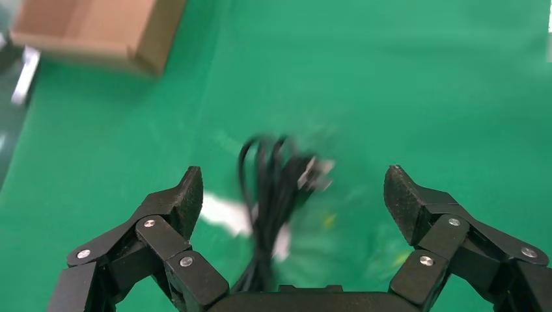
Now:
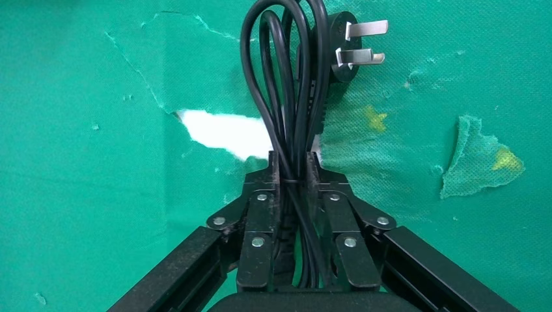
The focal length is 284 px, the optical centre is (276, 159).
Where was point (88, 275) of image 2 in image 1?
out of view
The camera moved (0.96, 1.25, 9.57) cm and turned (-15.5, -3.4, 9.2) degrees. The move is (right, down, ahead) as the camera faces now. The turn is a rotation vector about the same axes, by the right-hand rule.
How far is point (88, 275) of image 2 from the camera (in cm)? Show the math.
In image 1: out of view, so can't triangulate
Depth by eye ≈ 28.2 cm
